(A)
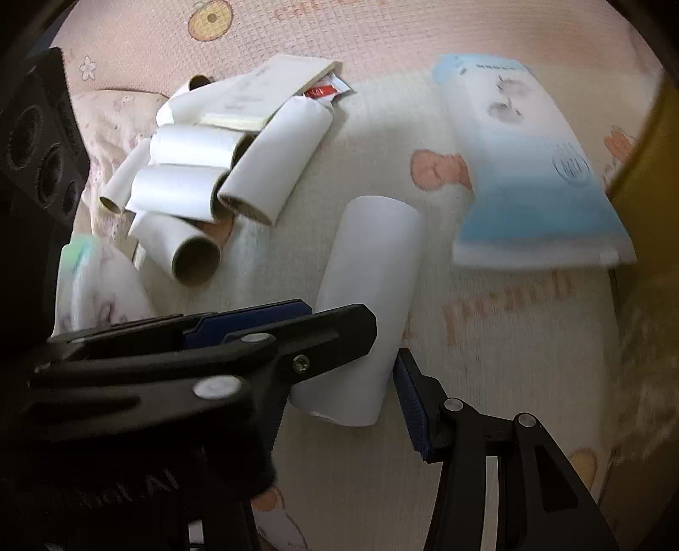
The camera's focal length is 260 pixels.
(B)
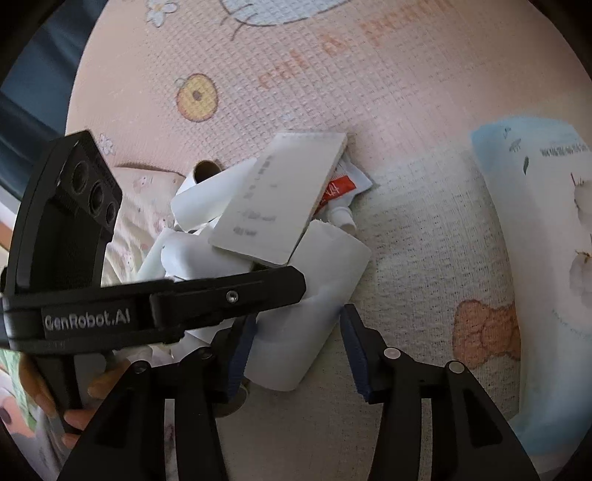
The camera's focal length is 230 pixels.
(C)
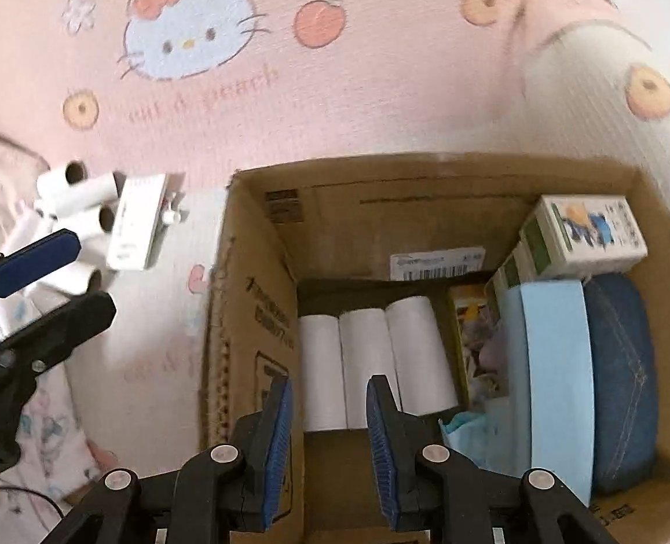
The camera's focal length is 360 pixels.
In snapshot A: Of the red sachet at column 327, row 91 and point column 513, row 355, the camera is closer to point column 513, row 355.
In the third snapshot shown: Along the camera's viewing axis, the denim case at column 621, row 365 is 0.163 m out.
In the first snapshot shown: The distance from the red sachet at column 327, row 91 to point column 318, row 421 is 0.274 m.
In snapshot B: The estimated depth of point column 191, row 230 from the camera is 0.200 m.
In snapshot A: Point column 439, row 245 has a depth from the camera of 0.139 m.
